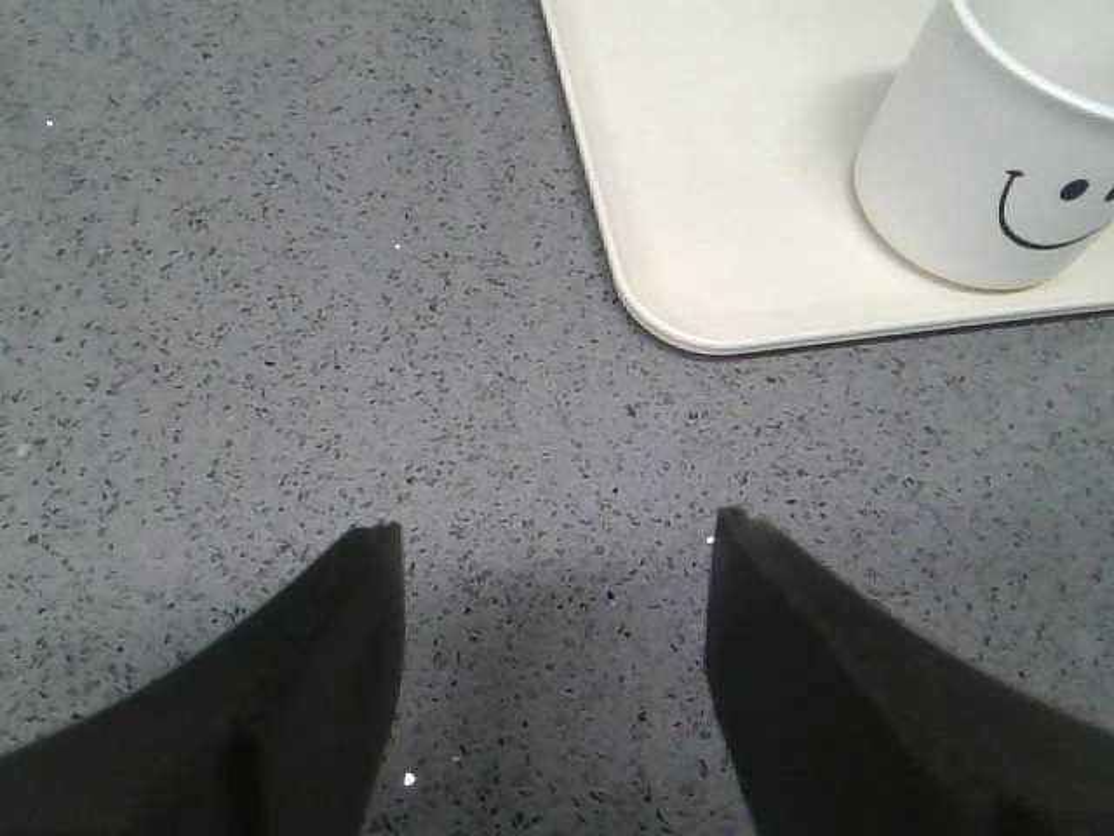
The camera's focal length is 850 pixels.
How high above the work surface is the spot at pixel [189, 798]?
16.7 cm
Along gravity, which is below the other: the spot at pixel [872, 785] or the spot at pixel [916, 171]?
the spot at pixel [916, 171]
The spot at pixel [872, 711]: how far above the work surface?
16.4 cm
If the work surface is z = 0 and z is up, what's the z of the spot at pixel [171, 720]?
16.1 cm
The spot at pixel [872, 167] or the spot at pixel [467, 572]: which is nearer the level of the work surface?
the spot at pixel [467, 572]
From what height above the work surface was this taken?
24.0 cm
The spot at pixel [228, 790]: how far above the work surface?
16.2 cm
